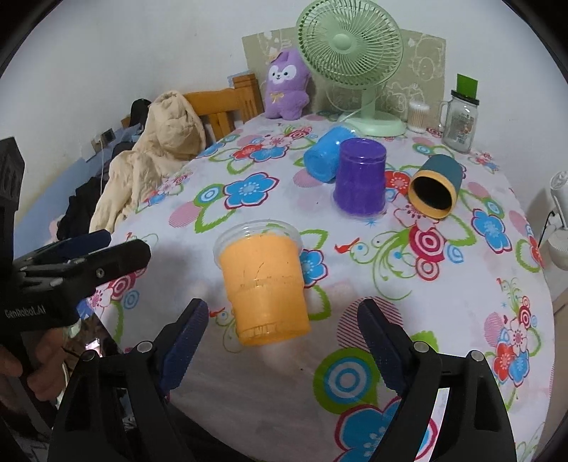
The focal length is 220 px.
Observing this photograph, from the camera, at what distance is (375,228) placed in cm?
23.8

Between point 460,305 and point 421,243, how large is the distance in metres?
0.085

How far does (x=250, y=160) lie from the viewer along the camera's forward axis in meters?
0.395

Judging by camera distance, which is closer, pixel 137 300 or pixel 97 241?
pixel 97 241

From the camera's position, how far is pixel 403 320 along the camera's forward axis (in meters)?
0.163

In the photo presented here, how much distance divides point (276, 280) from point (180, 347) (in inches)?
3.23

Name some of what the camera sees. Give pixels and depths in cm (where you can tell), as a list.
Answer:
- blue cup [325, 155]: 27.1 cm
- purple plush toy [286, 85]: 47.3 cm
- orange cup [263, 284]: 14.5 cm
- green fan [350, 46]
- purple cup [360, 178]: 21.3 cm
- teal cup [437, 188]: 25.0 cm

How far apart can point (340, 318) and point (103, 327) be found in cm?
28.5

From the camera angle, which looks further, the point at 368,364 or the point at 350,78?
the point at 350,78

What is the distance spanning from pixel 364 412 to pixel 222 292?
171mm

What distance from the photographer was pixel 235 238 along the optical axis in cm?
16.4

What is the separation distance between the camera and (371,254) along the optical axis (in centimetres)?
21.4

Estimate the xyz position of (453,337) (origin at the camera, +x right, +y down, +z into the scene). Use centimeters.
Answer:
(15.4, 8.5, 13.8)

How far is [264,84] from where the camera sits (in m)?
0.575

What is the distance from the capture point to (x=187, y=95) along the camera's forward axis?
2.157 feet

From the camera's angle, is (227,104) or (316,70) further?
(227,104)

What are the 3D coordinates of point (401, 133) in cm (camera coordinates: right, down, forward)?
(27.9, -25.7, 40.8)

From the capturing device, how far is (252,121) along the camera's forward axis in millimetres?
575
